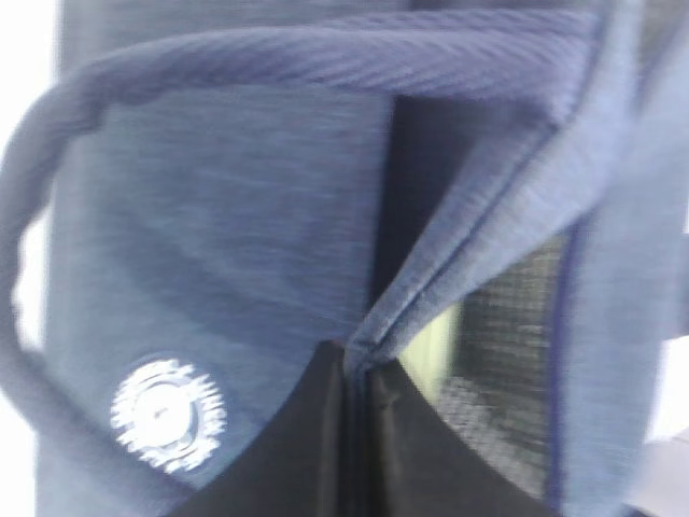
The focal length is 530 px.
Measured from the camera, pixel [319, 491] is 6.7 cm away.
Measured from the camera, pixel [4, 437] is 19.2 cm away.
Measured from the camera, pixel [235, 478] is 7.0 cm away.
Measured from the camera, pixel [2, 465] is 19.3 cm away.
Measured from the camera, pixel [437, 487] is 6.8 cm away.
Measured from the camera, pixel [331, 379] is 10.0 cm away.
